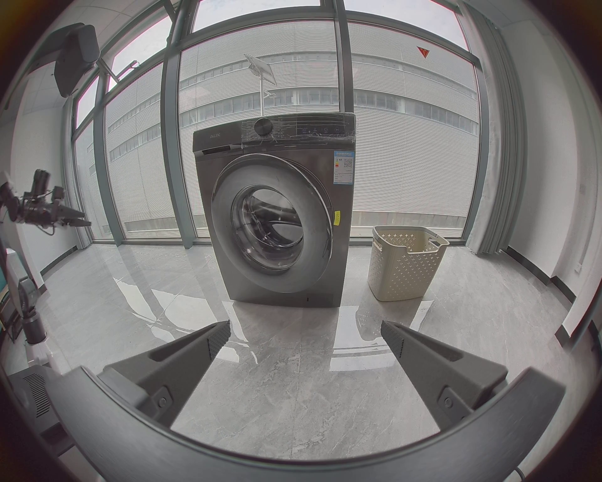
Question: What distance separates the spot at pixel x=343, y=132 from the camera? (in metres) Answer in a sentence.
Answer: Along the camera's viewing axis, the spot at pixel x=343, y=132 is 0.440 metres out.

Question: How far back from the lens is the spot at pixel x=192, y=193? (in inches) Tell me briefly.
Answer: The spot at pixel x=192, y=193 sits 53.1 inches from the camera.

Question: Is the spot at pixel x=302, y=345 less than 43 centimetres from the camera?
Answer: No

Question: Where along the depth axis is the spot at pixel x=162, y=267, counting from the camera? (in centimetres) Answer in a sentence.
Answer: Measured from the camera, the spot at pixel x=162, y=267 is 112.6 centimetres away.

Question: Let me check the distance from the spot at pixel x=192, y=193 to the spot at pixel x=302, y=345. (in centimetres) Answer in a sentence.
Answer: The spot at pixel x=302, y=345 lies at a distance from the spot at pixel x=192, y=193 of about 156.1 centimetres.

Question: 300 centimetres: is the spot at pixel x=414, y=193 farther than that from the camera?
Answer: No

